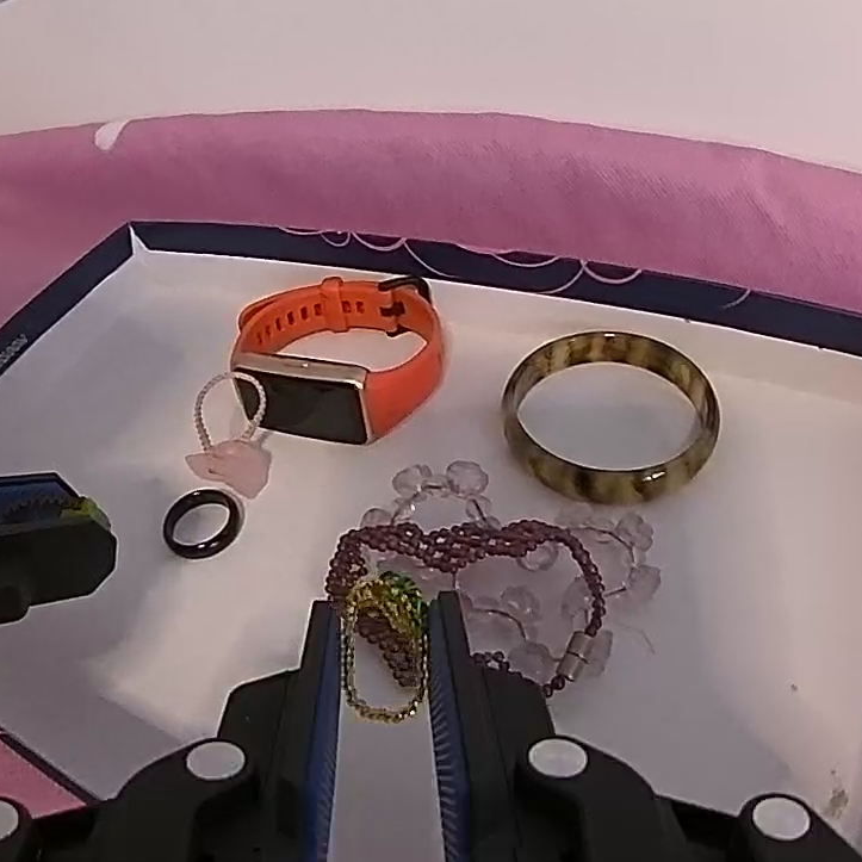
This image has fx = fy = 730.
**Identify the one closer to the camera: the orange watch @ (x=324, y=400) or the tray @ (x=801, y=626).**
the tray

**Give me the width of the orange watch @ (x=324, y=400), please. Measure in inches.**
2.4 inches

